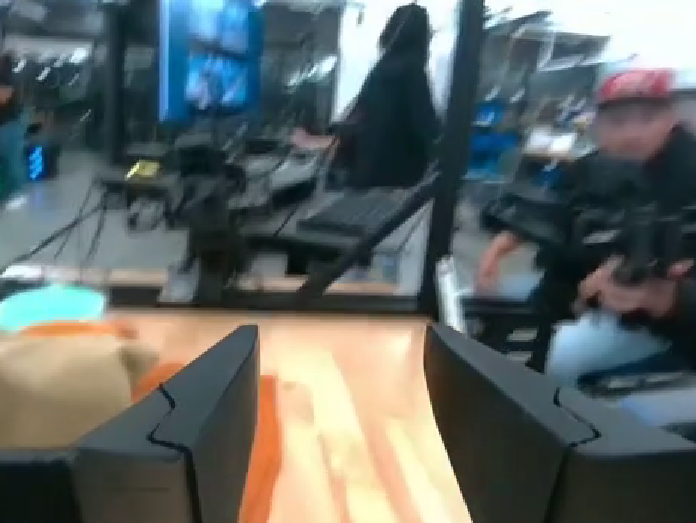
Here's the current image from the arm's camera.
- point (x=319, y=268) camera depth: 1060 mm
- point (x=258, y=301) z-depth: 780 mm
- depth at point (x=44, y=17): 4066 mm
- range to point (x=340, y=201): 1260 mm
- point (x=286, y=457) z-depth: 458 mm
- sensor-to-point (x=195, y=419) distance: 63 mm
